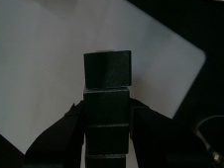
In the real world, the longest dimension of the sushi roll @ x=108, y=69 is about 35 mm.
